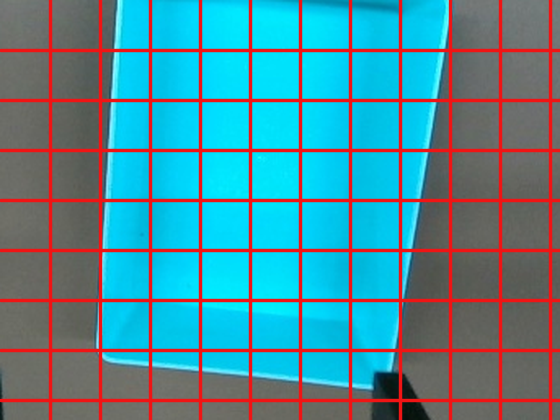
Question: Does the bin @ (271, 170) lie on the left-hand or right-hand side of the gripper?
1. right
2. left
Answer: 1

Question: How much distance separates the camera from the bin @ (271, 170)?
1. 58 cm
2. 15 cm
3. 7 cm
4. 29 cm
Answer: 1

